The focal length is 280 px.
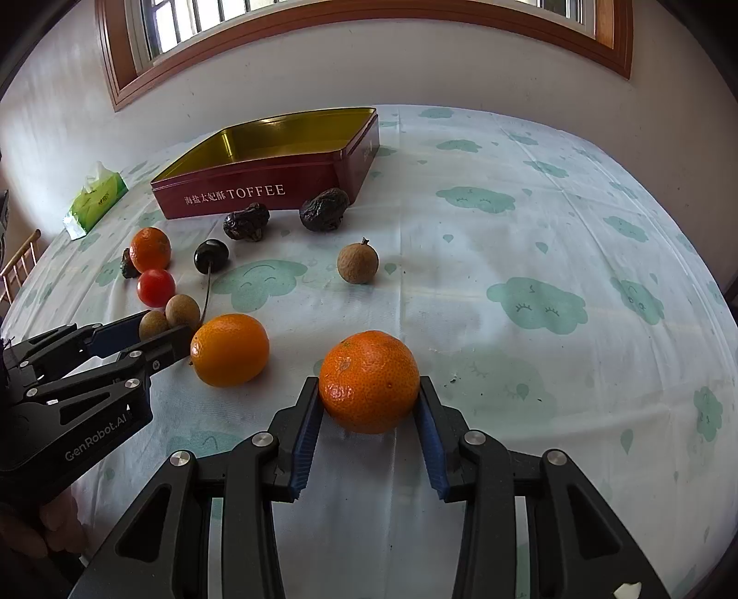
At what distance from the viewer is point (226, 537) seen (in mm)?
39

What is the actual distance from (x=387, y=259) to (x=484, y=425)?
0.382 ft

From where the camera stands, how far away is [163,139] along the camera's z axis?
60.3cm

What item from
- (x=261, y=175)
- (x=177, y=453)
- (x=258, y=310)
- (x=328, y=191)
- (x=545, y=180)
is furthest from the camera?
(x=545, y=180)

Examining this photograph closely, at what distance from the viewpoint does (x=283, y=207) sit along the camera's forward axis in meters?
0.23

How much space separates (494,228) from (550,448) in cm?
16.2

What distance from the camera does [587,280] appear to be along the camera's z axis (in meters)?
0.16

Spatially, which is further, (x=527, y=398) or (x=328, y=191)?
(x=328, y=191)

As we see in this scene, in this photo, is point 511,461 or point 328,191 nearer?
point 511,461

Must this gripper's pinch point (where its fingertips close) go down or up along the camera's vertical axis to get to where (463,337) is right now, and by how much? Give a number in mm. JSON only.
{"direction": "up", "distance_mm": 24}

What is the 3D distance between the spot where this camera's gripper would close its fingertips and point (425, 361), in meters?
0.03

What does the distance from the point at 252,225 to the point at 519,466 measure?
21.1 cm

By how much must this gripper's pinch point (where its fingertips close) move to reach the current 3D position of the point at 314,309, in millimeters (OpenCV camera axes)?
(-32, -39, 32)

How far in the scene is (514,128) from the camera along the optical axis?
1.249ft

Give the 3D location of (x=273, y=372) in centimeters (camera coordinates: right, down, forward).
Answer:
(-4.9, 3.0, 13.9)

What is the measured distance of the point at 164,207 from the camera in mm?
245

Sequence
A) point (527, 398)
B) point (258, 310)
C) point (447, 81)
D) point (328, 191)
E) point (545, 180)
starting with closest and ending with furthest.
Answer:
point (527, 398), point (258, 310), point (328, 191), point (545, 180), point (447, 81)

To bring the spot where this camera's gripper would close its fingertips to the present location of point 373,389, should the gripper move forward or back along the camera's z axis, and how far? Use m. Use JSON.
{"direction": "back", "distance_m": 0.035}

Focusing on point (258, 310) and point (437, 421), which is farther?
point (258, 310)

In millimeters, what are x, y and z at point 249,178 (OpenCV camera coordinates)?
(-102, -116, 209)

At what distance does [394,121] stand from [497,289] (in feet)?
1.24

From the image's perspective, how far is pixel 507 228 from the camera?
0.651ft

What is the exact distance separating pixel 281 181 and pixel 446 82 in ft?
1.82

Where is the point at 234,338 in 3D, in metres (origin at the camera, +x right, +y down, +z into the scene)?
(-0.061, 0.011, 0.118)

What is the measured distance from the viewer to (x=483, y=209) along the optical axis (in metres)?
0.21

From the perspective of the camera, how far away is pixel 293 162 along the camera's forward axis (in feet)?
0.64

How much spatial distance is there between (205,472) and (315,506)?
0.06 meters
